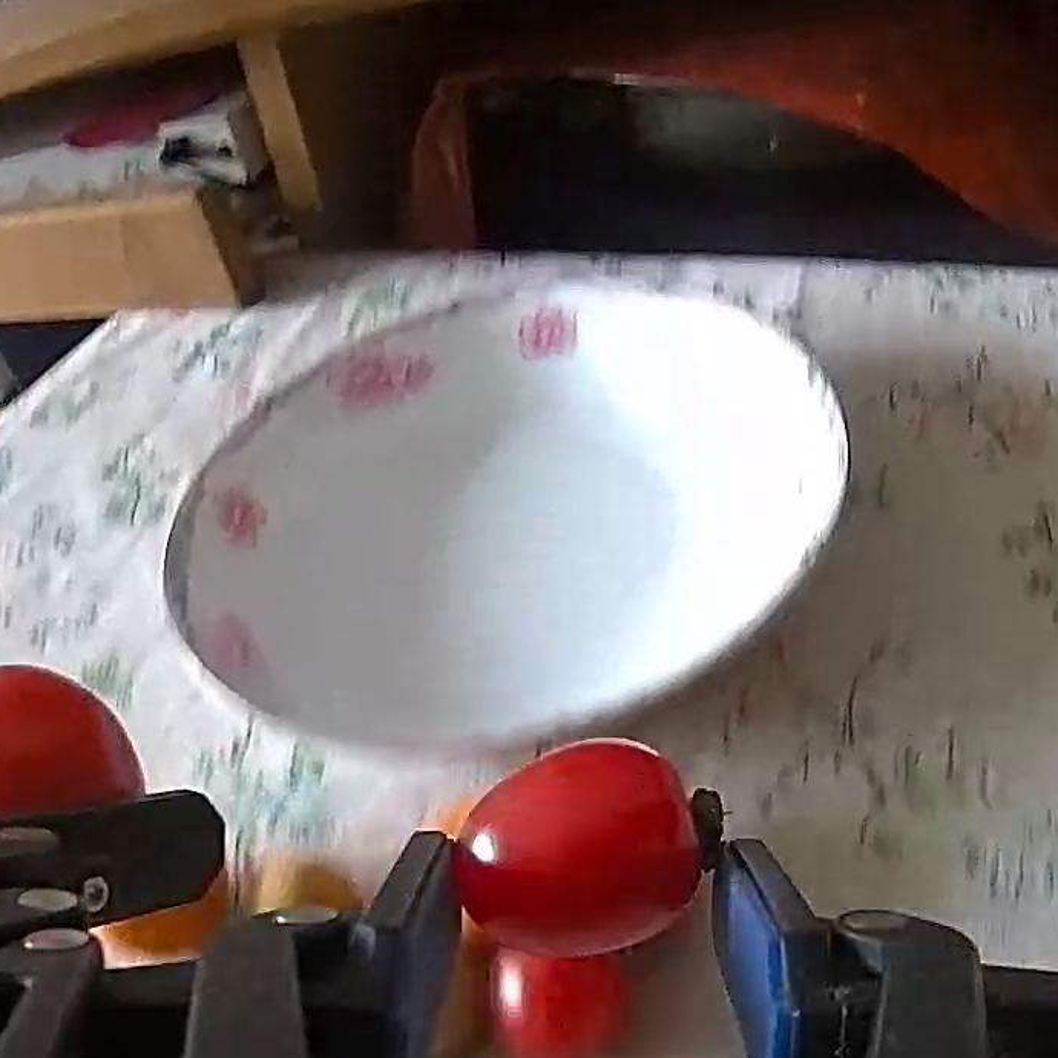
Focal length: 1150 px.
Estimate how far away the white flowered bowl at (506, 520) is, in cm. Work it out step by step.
Physical span ≈ 17.7 cm
Edges: (178, 631), (840, 410)
Span in pixels = √((840 − 178)² + (631 − 410)²) = 698 px
Distance from the camera = focal length × physical span / span in pixels = 1150 × 17.7 / 698 = 29.2 cm
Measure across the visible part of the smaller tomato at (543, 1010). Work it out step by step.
Physical span ≈ 2.6 cm
Edges: (492, 1007), (626, 1015)
Span in pixels = √((626 − 492)² + (1015 − 1007)²) = 134 px
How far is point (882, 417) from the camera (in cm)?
32.9
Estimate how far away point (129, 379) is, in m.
0.43
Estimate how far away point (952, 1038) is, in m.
0.08
